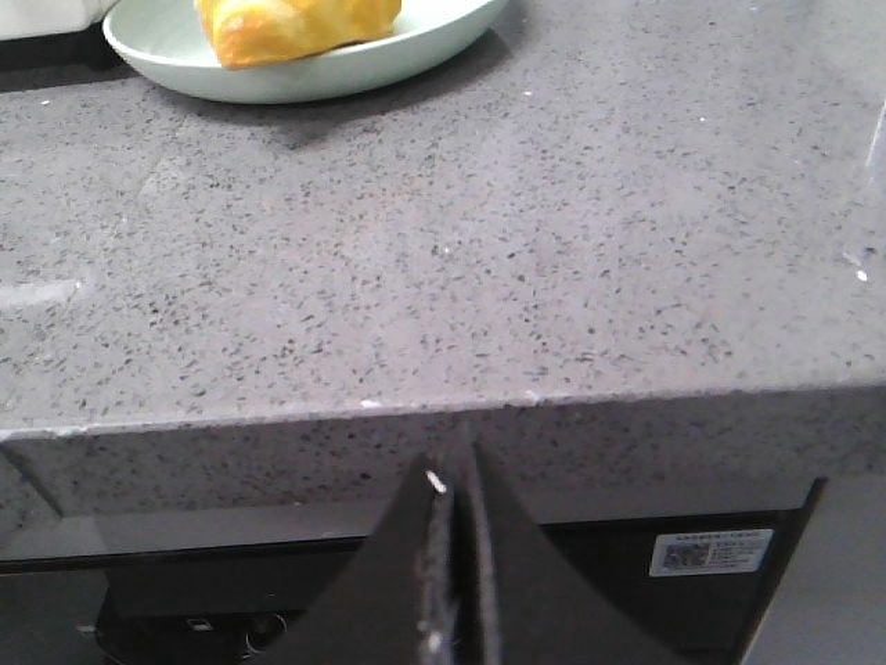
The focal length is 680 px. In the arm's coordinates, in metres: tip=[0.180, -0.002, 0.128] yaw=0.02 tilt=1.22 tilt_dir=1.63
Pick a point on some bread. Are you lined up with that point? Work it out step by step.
Bread: pixel (251, 33)
Spot straight below the gripper: (471, 571)
Gap right in the picture ≈ -0.062 m
Gap up in the picture ≈ 0.168 m
Picture right, in the arm's axes = (cos(yaw), sin(yaw)) = (cos(0.02), sin(0.02)) = (1.000, 0.020)
Picture up, in the arm's axes = (-sin(yaw), cos(yaw)) = (-0.020, 1.000)
Move = gap right * picture right + gap up * picture up = -0.062 * (1.000, 0.020) + 0.168 * (-0.020, 1.000) = (-0.065, 0.167) m
Target = tip + move = (0.180, -0.002) + (-0.065, 0.167) = (0.115, 0.165) m
Distance to move = sqrt((-0.065)^2 + 0.167^2) = 0.179 m
Lined up (within 0.02 m)? 0.179 >= 0.02, so no
